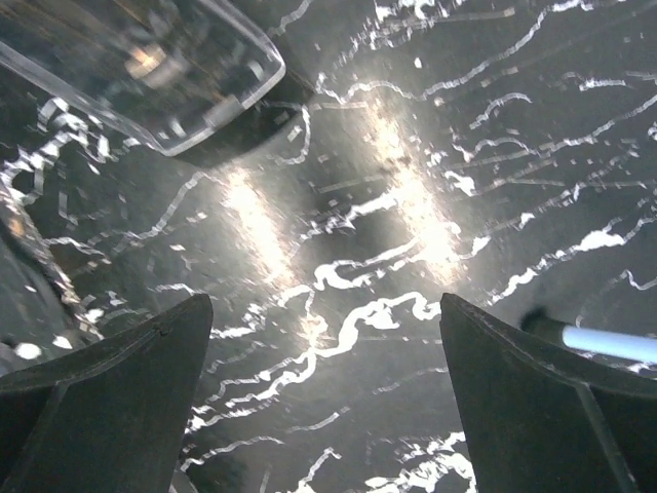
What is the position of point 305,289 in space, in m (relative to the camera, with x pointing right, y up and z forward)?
(-0.017, -0.027, 0.287)

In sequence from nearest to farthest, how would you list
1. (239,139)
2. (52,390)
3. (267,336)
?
(52,390) < (239,139) < (267,336)

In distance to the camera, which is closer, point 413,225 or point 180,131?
point 180,131

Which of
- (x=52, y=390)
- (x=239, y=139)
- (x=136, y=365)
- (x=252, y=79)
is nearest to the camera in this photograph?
(x=52, y=390)

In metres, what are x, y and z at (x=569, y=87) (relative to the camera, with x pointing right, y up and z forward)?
(0.151, 0.102, 0.250)

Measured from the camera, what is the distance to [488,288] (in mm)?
281

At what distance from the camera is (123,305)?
297mm

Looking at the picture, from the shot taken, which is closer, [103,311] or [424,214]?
[424,214]

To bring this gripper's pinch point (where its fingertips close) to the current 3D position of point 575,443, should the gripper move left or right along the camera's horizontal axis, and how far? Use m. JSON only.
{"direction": "right", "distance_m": 0.043}

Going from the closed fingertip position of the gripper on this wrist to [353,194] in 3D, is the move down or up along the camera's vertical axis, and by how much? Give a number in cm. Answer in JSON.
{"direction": "up", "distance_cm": 5.7}

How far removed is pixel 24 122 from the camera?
270 millimetres

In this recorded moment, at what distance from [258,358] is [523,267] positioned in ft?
0.659

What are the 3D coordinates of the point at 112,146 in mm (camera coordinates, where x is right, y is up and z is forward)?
(-147, 71, 271)

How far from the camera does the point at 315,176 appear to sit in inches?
10.61

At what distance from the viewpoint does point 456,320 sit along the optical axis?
5.11 inches

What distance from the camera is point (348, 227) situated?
276 mm

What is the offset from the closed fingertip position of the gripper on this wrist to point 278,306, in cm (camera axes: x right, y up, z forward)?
(-3.5, -2.1, 14.2)

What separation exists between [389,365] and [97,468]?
0.794 ft

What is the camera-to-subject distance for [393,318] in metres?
0.289

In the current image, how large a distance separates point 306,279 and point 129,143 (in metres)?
0.151

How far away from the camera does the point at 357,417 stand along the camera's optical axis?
30.8 cm

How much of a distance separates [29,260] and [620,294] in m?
0.433

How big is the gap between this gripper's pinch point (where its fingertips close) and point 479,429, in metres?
0.065

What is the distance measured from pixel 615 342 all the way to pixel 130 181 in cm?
32.3

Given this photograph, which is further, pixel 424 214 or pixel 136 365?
pixel 424 214

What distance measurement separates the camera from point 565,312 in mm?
282

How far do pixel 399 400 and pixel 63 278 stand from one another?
273mm
